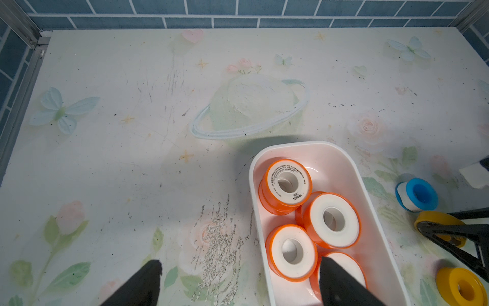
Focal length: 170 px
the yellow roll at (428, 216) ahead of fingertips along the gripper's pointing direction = 14.8 cm.
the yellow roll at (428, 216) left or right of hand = Right.
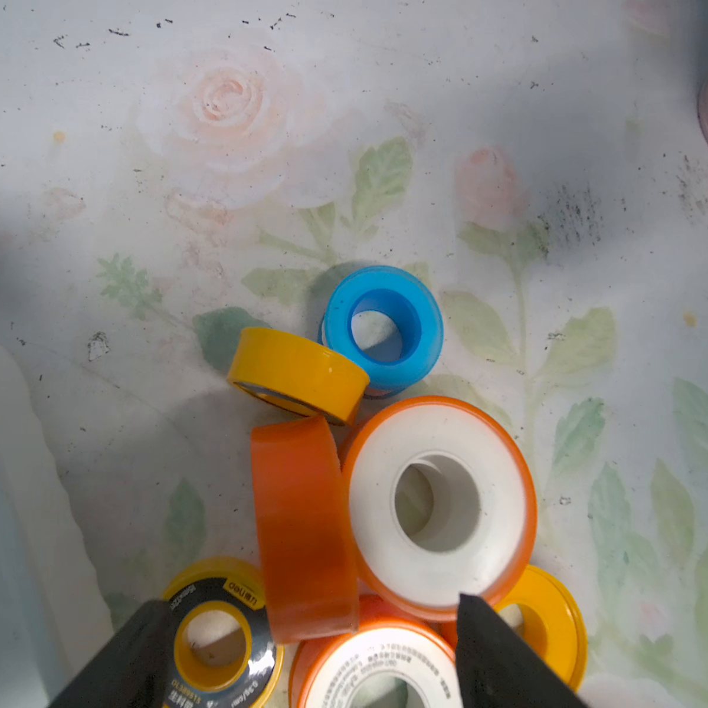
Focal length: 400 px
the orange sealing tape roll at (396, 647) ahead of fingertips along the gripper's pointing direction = 3.0 cm.
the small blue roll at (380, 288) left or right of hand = Right.
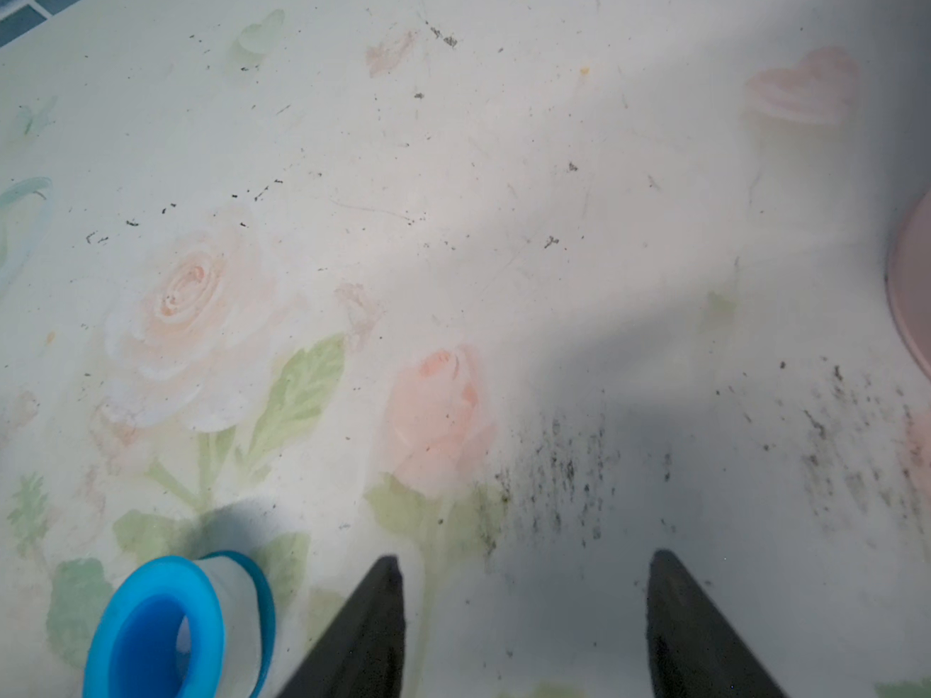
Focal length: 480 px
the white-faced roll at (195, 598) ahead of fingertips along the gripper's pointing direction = 3.4 cm.
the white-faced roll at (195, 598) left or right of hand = Left.
